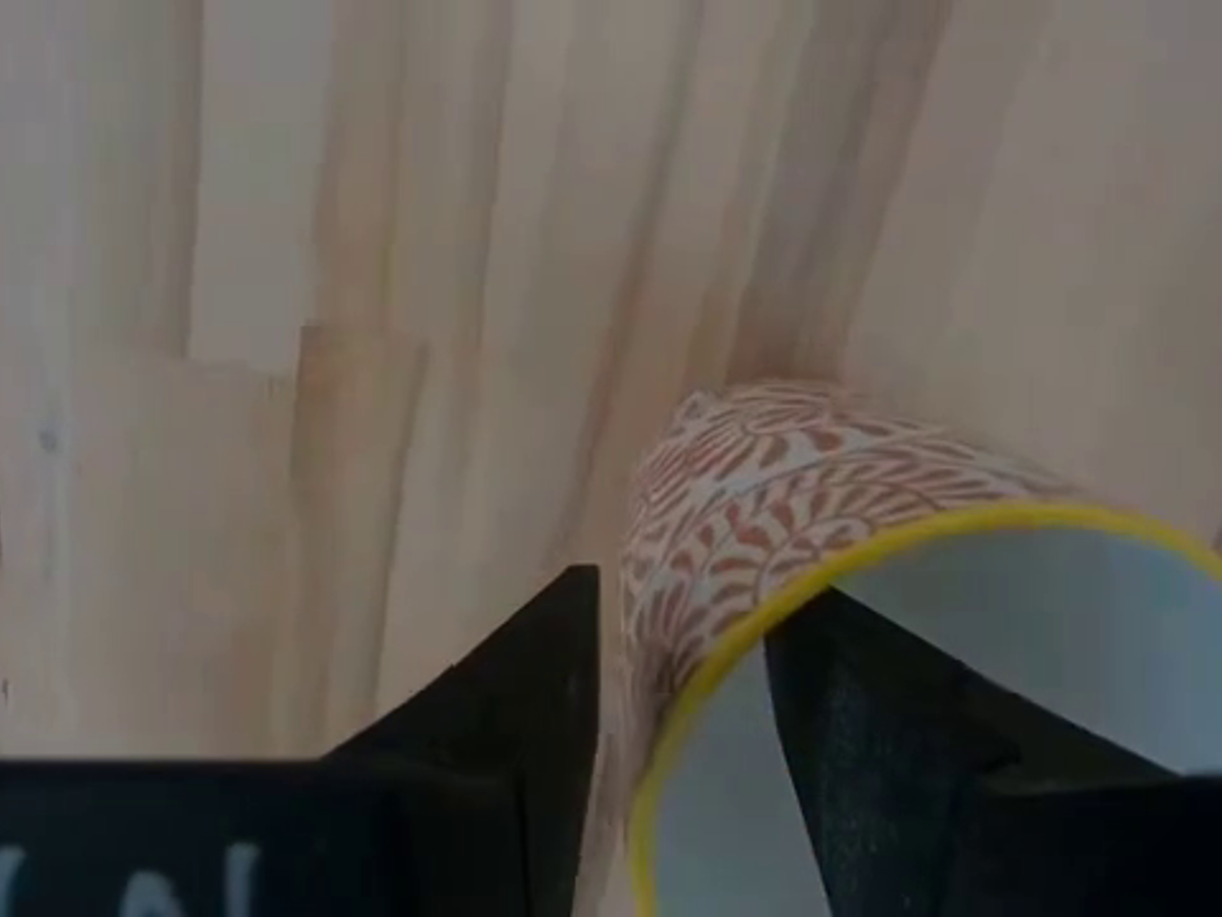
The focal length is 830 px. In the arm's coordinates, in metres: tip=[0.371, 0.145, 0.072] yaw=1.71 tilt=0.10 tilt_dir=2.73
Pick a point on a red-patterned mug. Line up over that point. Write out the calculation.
Red-patterned mug: pixel (871, 551)
Spot straight below the gripper: (698, 612)
Error right in the picture ≈ 0.017 m
Error up in the picture ≈ 0.014 m
Picture right, in the arm's axes = (cos(yaw), sin(yaw)) = (cos(1.71), sin(1.71)) = (-0.139, 0.990)
Picture up, in the arm's axes = (-sin(yaw), cos(yaw)) = (-0.990, -0.139)
Move = error right × picture right + error up × picture up = 0.017 × (-0.139, 0.990) + 0.014 × (-0.990, -0.139) = (-0.016, 0.015) m
Goal = tip + move = (0.371, 0.145) + (-0.016, 0.015) = (0.355, 0.160) m
Length of the move = √((-0.016)² + 0.015²) = 0.022 m
Lined up already (within 0.02 m)? 0.022 ≥ 0.02, so no
